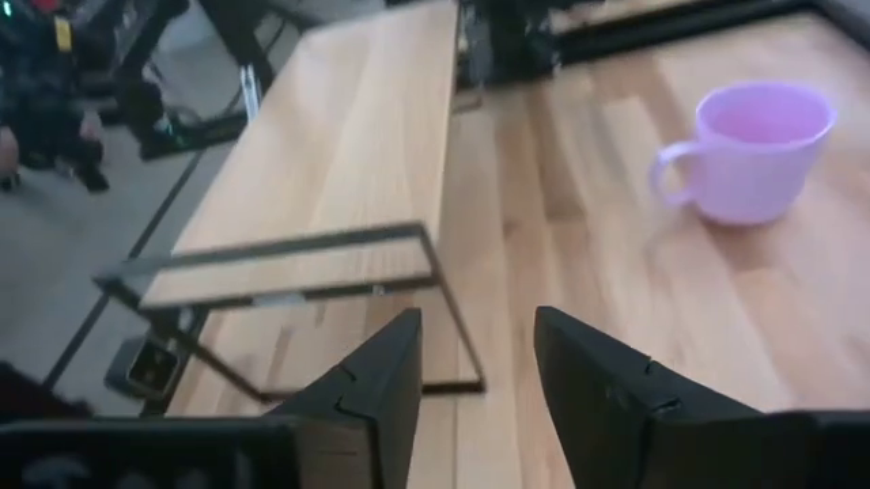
depth of the handle ... 339 mm
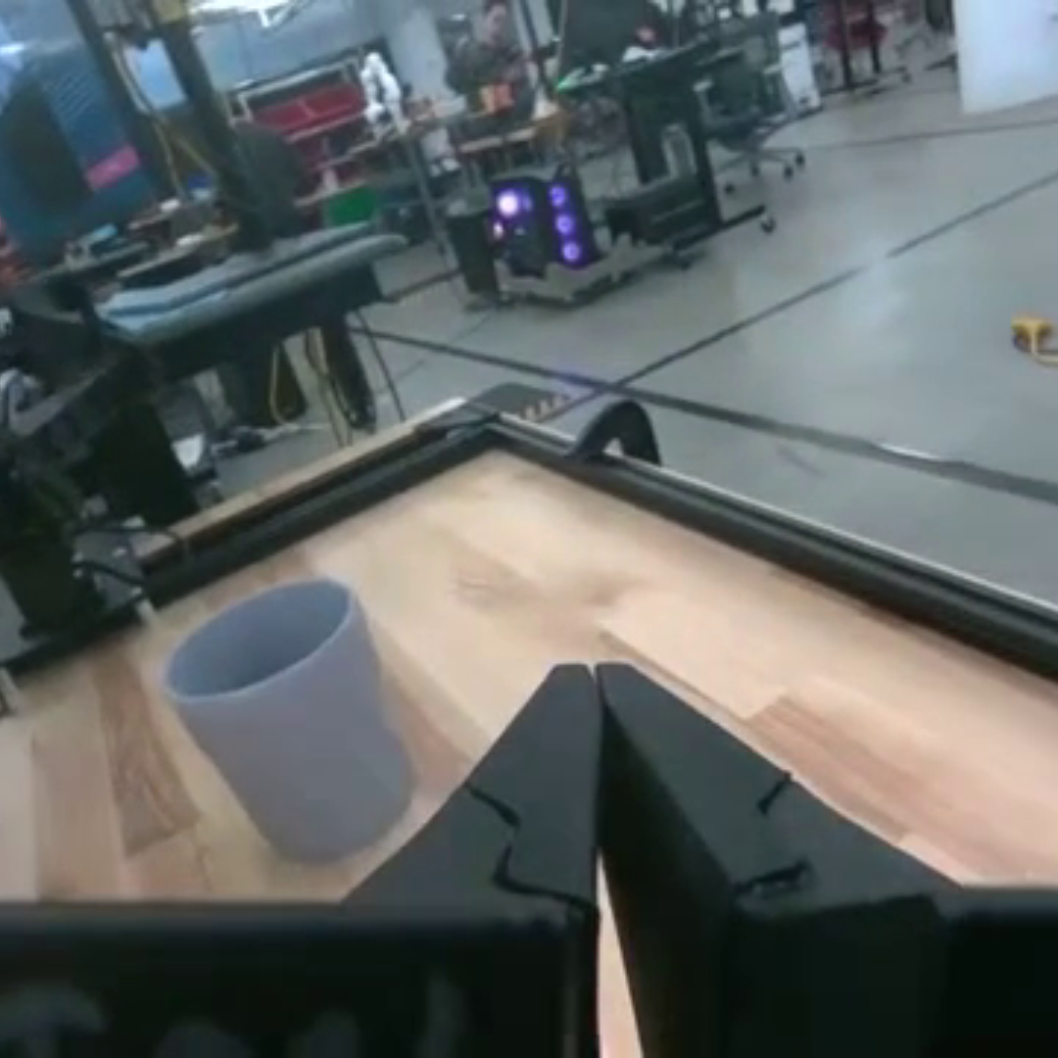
depth of the cup at <301, 709> ... 374 mm
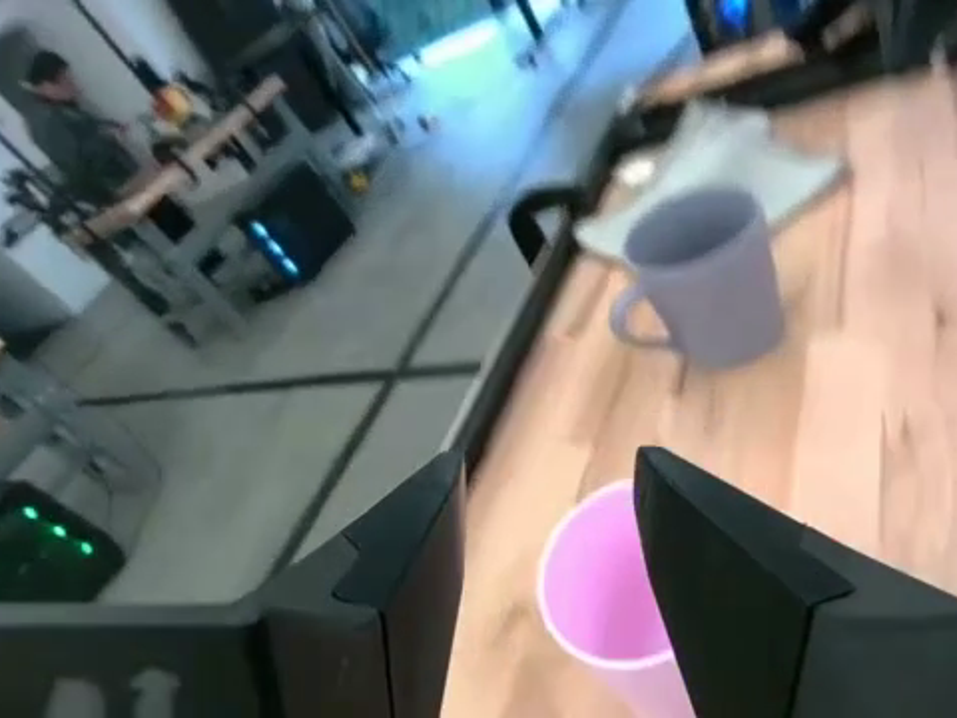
depth of the handle at <633, 296> ... 419 mm
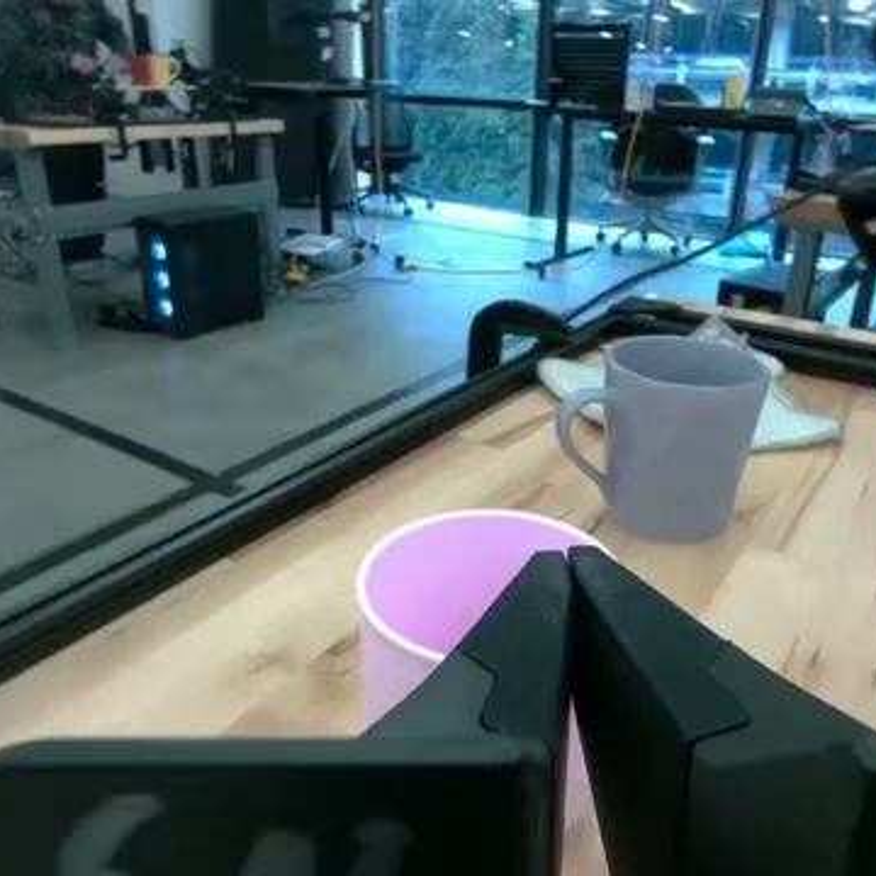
depth of the handle at <587, 397> ... 432 mm
